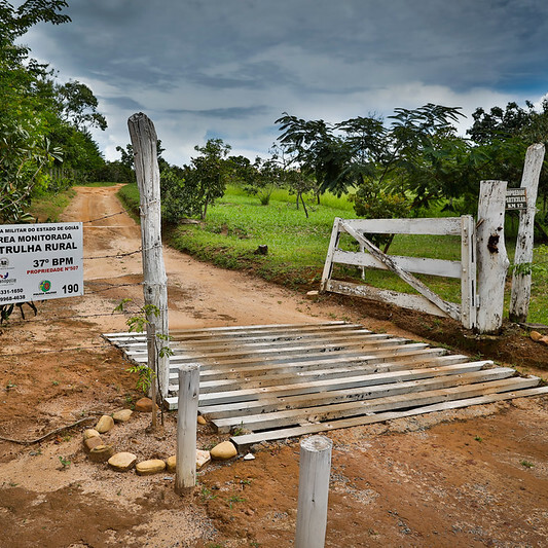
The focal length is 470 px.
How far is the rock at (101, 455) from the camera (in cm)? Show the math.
Edge pixels: (88, 453), (113, 453)
Actual span ≈ 18.6 cm
Apparent span = 113 - 88 = 25 px
Depth = focal length × actual span / apparent span = 470 × 18.6 / 25 = 349.7 cm
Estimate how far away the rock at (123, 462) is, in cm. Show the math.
Edge pixels: (107, 461), (135, 461)
Actual span ≈ 20.2 cm
Apparent span = 135 - 107 = 28 px
Depth = focal length × actual span / apparent span = 470 × 20.2 / 28 = 339.1 cm
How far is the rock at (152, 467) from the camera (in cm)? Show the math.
Edge pixels: (135, 469), (166, 464)
Actual span ≈ 21.9 cm
Apparent span = √((166 - 135)² + (469 - 464)²) = 31 px
Depth = focal length × actual span / apparent span = 470 × 21.9 / 31 = 332.0 cm
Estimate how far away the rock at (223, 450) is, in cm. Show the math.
Edge pixels: (209, 450), (237, 450)
Actual span ≈ 20.1 cm
Apparent span = 237 - 209 = 28 px
Depth = focal length × actual span / apparent span = 470 × 20.1 / 28 = 337.4 cm
